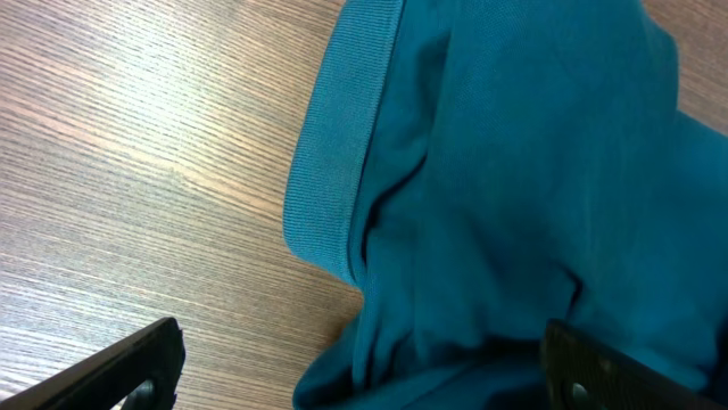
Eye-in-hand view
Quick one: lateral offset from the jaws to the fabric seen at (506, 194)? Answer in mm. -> Right: 66 mm
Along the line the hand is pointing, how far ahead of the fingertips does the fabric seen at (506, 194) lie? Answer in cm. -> 8.4 cm
